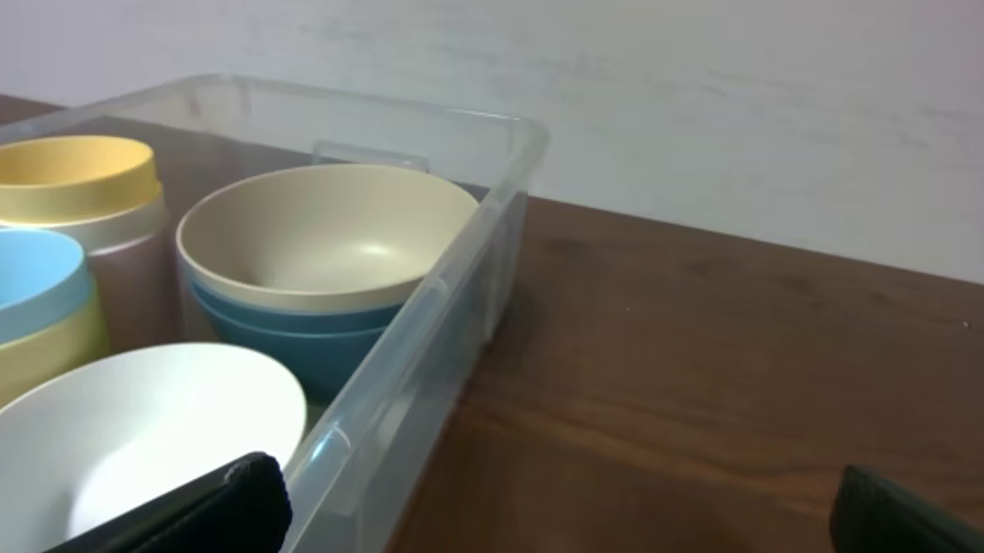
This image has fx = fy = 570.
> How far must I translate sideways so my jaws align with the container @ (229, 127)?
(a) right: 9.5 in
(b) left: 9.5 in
b
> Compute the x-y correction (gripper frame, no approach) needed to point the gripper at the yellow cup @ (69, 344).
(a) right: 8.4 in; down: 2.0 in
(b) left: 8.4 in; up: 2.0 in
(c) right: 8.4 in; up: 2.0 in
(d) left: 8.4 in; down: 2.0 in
d
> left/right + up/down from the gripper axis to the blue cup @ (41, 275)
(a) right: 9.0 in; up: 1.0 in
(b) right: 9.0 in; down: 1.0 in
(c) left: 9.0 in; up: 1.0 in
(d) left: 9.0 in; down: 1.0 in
d
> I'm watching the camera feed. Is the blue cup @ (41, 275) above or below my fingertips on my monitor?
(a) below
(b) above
b
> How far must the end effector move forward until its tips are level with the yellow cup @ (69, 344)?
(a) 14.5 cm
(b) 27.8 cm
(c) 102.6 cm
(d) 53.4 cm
a
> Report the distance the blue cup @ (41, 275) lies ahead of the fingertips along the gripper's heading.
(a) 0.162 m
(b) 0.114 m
a
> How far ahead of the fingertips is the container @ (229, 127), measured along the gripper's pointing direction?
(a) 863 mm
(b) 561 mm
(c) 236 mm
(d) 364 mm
d
